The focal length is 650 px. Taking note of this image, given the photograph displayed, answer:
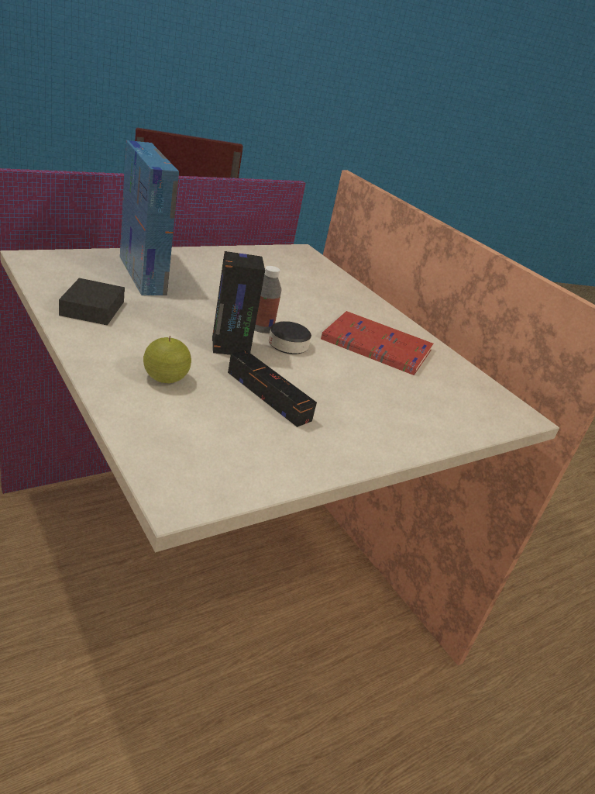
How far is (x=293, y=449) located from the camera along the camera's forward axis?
105.0 cm

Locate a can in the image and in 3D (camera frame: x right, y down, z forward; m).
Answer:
(290, 337), at (-0.015, -0.119, 1.301)

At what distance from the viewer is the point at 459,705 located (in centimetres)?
163.3

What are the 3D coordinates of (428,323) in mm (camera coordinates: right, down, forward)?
(332, -185, 1642)

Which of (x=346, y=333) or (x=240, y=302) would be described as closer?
(x=240, y=302)

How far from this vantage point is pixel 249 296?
1203mm

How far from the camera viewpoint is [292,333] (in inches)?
51.99

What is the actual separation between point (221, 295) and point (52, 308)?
35.6 cm

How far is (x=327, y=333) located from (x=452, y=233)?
1.373ft

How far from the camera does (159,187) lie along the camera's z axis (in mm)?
1292

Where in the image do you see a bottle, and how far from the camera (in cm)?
(269, 300), 133.3 cm

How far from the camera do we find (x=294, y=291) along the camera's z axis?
1.589m

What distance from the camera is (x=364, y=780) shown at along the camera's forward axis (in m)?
1.430

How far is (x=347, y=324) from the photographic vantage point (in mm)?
1450

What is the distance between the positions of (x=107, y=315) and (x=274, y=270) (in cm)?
34.3

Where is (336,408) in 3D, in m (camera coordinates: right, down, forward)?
(0.071, 0.020, 1.180)

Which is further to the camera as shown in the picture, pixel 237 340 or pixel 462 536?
pixel 462 536

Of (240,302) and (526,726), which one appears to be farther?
(526,726)

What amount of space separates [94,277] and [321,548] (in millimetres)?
1060
